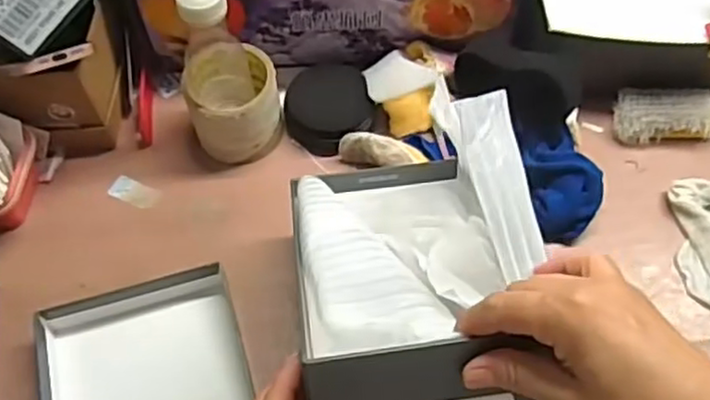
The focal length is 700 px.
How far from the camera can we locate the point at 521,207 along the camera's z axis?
0.41m

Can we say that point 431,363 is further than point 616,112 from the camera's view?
No

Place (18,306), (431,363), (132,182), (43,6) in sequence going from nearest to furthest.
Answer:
(431,363), (43,6), (18,306), (132,182)

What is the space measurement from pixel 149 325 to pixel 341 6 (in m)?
0.35

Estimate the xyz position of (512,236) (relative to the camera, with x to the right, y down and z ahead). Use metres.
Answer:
(0.089, 0.021, 0.397)

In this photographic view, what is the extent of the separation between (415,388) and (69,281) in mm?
416

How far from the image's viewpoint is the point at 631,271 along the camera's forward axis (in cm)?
64.3

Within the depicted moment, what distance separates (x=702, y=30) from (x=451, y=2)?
27.6 centimetres

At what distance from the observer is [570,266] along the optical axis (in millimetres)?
383

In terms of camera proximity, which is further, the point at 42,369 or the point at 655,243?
the point at 655,243

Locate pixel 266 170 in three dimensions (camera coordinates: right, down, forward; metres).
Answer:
(-0.089, -0.029, 0.708)

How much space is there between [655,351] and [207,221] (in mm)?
478

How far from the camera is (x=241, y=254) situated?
0.68m

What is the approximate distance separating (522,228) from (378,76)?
346mm

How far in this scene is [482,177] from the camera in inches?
15.20

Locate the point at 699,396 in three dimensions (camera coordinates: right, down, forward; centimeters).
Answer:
(14.6, 8.3, 29.4)

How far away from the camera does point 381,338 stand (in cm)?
36.9

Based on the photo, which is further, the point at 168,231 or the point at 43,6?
the point at 168,231

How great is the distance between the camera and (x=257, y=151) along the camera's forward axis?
705mm

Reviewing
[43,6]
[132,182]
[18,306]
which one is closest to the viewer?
[43,6]

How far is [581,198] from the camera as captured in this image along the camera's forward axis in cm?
63.7

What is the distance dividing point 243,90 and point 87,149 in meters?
0.18

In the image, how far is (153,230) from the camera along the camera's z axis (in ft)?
2.25
